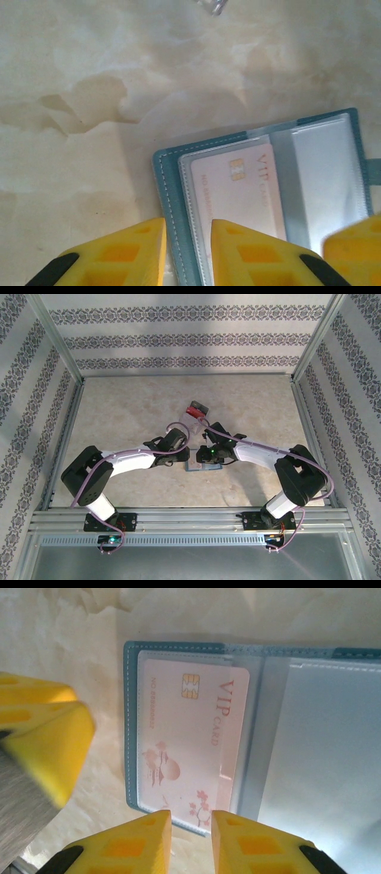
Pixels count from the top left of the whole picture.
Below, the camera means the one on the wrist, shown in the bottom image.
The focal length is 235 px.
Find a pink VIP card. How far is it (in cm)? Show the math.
Pixel: (193, 731)
Endpoints: (179, 820), (195, 663)
Size in pixels = sqrt((195 - 179)^2 + (820 - 663)^2) = 158 px
Physical size ≈ 9.3 cm
Distance from the camera = focal length * physical size / size in pixels = 235 * 9.3 / 158 = 13.8 cm
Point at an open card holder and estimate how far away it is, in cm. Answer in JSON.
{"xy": [131, 731], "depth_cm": 14.8}
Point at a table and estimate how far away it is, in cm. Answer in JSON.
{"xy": [72, 636], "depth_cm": 15.6}
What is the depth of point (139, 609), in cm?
12.7
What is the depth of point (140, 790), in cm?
15.5
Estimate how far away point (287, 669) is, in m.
0.099
